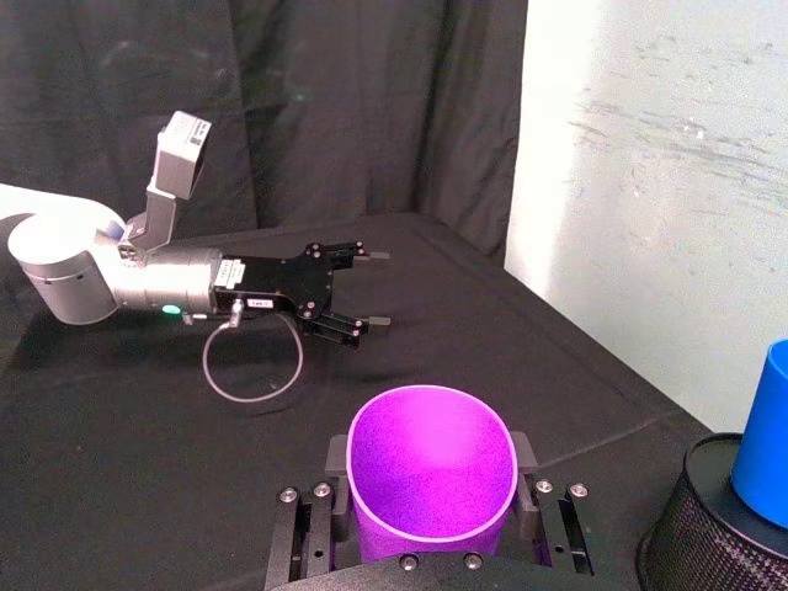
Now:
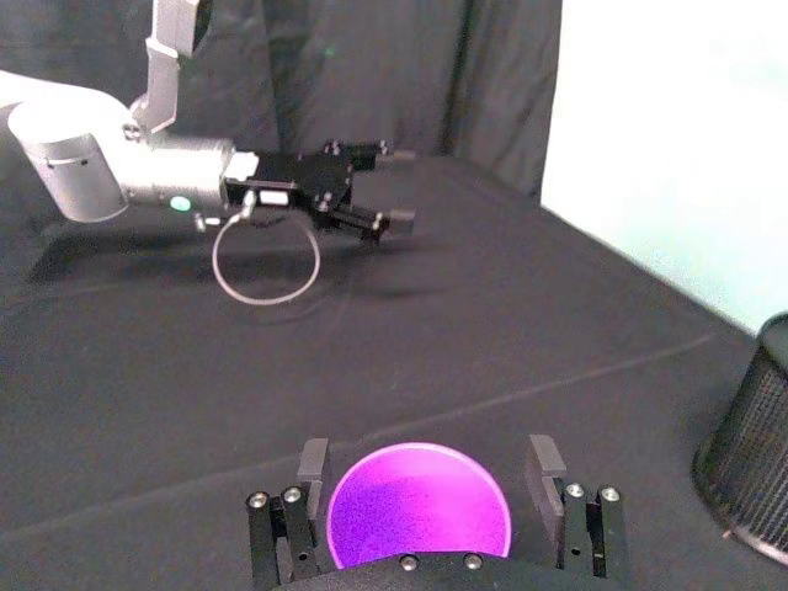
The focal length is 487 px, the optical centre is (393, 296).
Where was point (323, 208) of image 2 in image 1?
[307, 316]
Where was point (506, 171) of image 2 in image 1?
[473, 226]
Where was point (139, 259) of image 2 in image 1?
[124, 340]
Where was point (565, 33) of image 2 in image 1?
[525, 94]
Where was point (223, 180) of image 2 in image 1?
[213, 289]
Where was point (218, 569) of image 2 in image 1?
out of view
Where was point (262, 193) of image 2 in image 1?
[249, 300]
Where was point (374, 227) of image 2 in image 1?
[355, 333]
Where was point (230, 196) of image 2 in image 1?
[219, 302]
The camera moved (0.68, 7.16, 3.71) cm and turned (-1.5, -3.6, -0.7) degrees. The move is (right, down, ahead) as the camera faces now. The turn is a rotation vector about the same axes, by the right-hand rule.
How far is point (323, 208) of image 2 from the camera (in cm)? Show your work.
In image 1: (307, 316)
Lens distortion: small
With the camera's turn undone = (307, 316) rotated by (1.5, 3.6, 0.7) degrees = (338, 302)
Shift in y = 302 - 208 = 94 px
Pixels from centre = 302 - 296 = 6 px
Depth = (focal length · move down - pixels from centre · move ahead) / shift = (487 · 7.16 - 6 · 3.71) / 94 = (3486.92 - 22.26) / 94 = 3464.66 / 94 = 36.9 cm
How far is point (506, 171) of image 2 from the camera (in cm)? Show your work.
In image 1: (473, 226)
Lens distortion: small
With the camera's turn undone = (473, 226) rotated by (1.5, 3.6, 0.7) degrees = (506, 213)
Shift in y = 213 - 171 = 42 px
Pixels from centre = 213 - 296 = -83 px
Depth = (focal length · move down - pixels from centre · move ahead) / shift = (487 · 7.16 - (-83) · 3.71) / 42 = (3486.92 - (-307.93)) / 42 = 3794.85 / 42 = 90.4 cm
